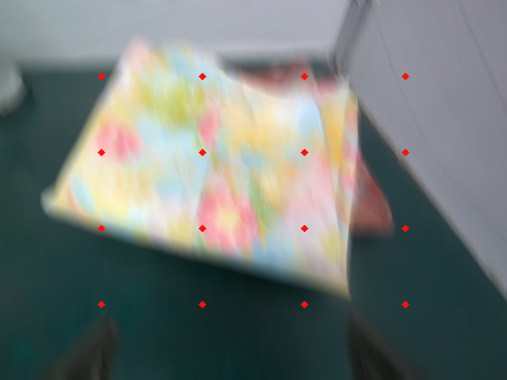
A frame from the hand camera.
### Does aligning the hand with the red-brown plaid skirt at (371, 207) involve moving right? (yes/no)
Yes

